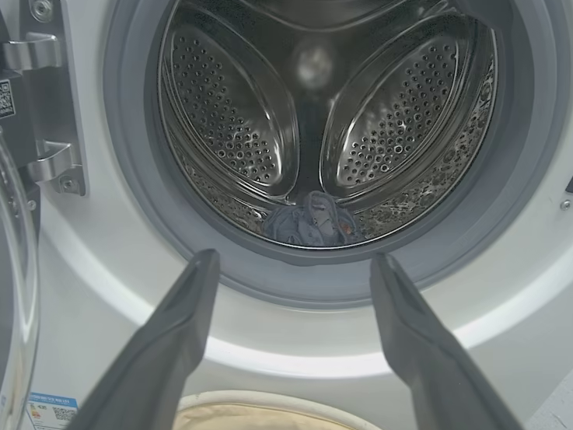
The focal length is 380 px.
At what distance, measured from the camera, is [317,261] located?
408mm

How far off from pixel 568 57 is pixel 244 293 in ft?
1.05

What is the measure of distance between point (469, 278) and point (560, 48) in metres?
0.21

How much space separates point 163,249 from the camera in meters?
0.35

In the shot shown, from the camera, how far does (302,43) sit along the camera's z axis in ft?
1.96

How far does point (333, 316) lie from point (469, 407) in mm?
336

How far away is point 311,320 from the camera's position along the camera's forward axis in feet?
1.29

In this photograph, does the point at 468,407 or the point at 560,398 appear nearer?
the point at 468,407

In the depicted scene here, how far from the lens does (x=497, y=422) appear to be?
0.06m

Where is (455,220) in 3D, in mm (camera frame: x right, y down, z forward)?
(156, 5, 349)

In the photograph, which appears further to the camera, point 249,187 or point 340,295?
point 249,187

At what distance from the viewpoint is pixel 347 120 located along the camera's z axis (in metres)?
0.63

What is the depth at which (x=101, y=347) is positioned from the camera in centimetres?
38.9

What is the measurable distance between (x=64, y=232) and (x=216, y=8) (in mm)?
410

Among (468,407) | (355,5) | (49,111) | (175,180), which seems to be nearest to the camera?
(468,407)

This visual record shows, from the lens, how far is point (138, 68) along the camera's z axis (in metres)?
0.27

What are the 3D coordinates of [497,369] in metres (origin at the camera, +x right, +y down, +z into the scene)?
(0.224, 0.164, 0.390)

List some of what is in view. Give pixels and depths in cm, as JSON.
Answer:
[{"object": "shiny perforated steel drum", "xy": [228, 96], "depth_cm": 65.3}]
